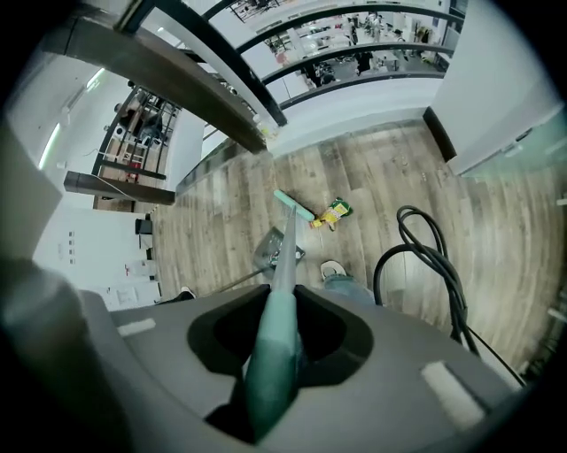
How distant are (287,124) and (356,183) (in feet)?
1.842

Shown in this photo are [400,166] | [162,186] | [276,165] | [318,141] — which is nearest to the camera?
[400,166]

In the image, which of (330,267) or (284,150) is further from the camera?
(284,150)

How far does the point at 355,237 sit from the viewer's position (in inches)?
25.95

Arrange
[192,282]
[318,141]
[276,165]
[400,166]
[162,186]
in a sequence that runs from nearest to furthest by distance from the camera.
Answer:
[400,166] → [318,141] → [276,165] → [192,282] → [162,186]

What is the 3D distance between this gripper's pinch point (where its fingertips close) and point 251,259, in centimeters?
88.0

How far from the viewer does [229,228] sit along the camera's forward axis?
1.029 m

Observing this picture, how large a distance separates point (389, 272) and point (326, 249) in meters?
0.367

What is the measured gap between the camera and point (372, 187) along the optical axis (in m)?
0.630

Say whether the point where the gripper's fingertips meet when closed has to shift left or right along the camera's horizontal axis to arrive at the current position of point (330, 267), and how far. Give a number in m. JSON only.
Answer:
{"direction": "right", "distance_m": 0.254}

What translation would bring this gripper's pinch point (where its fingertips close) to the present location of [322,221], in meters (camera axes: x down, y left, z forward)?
(-0.060, -0.223, 0.619)

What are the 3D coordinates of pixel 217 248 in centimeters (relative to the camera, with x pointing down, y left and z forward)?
(22.0, 57.5, 108.5)

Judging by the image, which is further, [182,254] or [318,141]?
[182,254]

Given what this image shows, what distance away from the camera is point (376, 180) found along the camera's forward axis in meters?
0.622

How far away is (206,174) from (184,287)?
1373 millimetres

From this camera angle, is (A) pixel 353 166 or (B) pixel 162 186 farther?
(B) pixel 162 186

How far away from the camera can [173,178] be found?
4.919ft

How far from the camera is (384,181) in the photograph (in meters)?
0.604

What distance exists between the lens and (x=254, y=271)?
914 millimetres

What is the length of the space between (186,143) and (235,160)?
1547 mm

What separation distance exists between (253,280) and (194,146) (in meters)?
2.331

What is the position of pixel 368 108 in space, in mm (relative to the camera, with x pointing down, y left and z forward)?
(-643, -471, 540)

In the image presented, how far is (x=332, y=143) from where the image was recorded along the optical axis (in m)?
0.722

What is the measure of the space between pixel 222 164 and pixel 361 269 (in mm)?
1338

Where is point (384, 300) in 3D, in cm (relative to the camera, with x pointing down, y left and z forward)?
(42.2, -54.4, 57.0)

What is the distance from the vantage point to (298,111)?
0.713 metres

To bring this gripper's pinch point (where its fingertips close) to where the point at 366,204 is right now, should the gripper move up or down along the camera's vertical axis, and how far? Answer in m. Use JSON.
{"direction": "up", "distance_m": 0.149}
